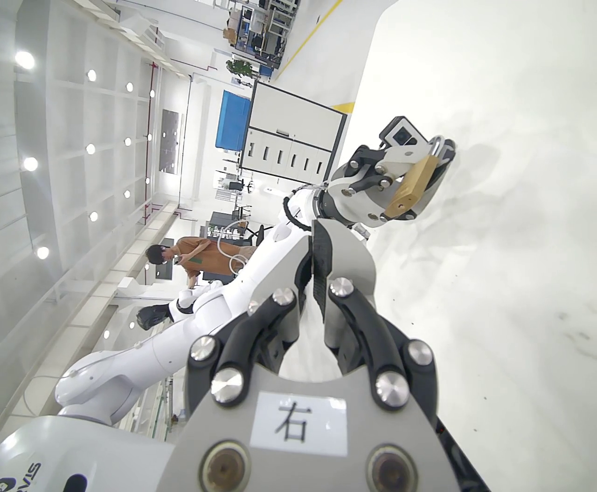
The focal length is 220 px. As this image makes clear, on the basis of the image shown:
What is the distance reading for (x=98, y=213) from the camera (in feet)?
13.045

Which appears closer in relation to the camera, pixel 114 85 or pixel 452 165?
pixel 452 165

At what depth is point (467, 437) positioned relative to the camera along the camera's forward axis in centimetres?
23.2

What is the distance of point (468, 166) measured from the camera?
0.267 metres

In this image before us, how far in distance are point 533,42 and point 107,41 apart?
567.3cm

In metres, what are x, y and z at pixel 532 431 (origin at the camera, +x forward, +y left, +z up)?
(0.176, -0.201, -0.178)

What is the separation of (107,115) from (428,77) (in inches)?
215.28

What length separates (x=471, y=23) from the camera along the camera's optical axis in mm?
271

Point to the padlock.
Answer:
(413, 191)

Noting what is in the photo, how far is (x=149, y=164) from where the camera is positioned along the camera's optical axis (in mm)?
5301

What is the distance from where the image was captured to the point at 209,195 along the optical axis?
5902 mm

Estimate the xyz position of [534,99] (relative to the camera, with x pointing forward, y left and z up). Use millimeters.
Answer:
(206, -223, 132)

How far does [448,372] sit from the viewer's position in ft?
0.865

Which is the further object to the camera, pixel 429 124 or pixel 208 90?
pixel 208 90

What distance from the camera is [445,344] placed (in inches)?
10.70

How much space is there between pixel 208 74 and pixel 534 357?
682.1cm

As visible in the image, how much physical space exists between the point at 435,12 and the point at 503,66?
0.602 feet

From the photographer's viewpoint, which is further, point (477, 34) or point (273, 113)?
point (273, 113)
